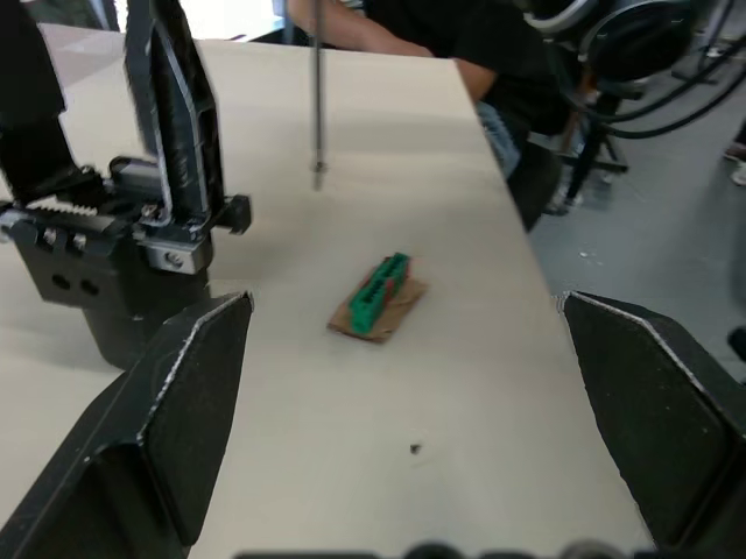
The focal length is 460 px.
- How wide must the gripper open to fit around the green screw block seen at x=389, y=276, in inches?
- Roughly 0.5 inches
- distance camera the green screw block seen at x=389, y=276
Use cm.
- Roughly 20.9 centimetres
